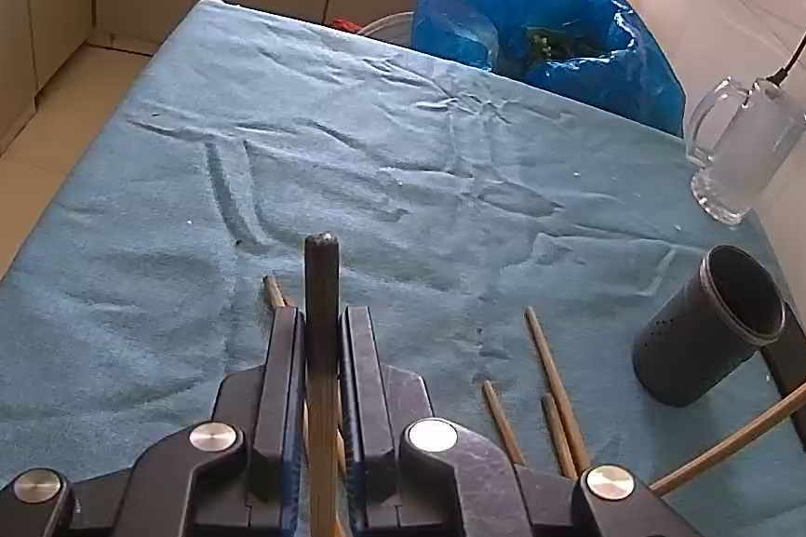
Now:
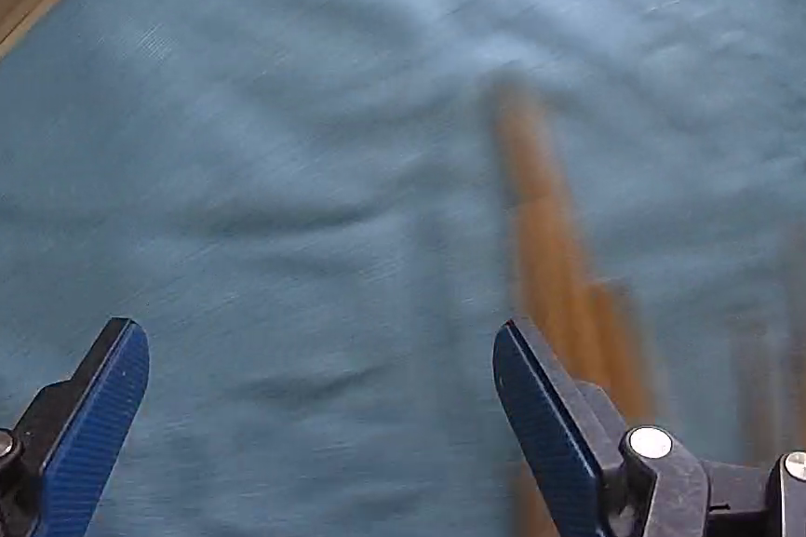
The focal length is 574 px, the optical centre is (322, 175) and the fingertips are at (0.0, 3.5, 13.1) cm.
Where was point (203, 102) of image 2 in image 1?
[98, 334]
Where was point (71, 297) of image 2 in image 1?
[55, 449]
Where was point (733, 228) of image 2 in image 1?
[470, 327]
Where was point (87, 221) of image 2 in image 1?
[51, 409]
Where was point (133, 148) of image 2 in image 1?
[67, 365]
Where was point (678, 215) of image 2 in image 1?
[419, 331]
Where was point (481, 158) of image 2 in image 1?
[263, 334]
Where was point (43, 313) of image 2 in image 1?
[42, 459]
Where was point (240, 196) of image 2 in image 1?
[129, 383]
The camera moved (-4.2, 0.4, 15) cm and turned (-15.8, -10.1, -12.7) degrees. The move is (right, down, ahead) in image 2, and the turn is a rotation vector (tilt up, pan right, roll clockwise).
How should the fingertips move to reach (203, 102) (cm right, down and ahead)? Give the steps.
In image 1: (98, 334)
Lens distortion: too large to triangulate
Depth by eye ~ 18.8 cm
Right of the camera = (x - centre x) * depth / focal length = (203 - 322) * 18.8 / 574 = -3.9 cm
Down from the camera = (y - centre y) * depth / focal length = (102 - 175) * 18.8 / 574 = -2.4 cm
Offset = (right, down, depth) - fingertips = (-3.9, -2.4, 18.8) - (0.0, 3.5, 13.1) = (-3.9, -5.9, 5.7) cm
Between the fingers? no
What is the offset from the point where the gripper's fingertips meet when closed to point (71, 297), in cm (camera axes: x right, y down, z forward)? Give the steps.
In image 1: (55, 449)
Lens distortion: too large to triangulate
Depth by eye ~ 15.0 cm
Right of the camera ~ -7.2 cm
Down from the camera ~ 3.5 cm
Offset = (right, down, depth) - fingertips = (-7.2, 3.5, 15.0) - (0.0, 3.5, 13.1) = (-7.2, 0.0, 1.9) cm
Between the fingers? no
